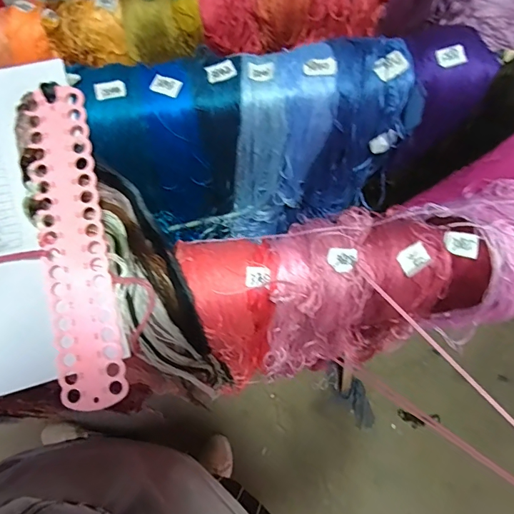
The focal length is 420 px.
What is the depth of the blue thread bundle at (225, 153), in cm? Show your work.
Endpoints: (93, 153), (420, 120)
Physical size ≈ 42.4 cm
Apparent size = √((420 - 93)² + (153 - 120)²) = 329 px
Depth = focal length · physical size / apparent size = 420 · 42.4 / 329 = 54.1 cm
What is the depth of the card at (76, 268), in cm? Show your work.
Endpoints: (55, 86), (104, 409)
Physical size ≈ 29.6 cm
Apparent size = √((104 - 55)² + (409 - 86)²) = 327 px
Depth = focal length · physical size / apparent size = 420 · 29.6 / 327 = 38.0 cm
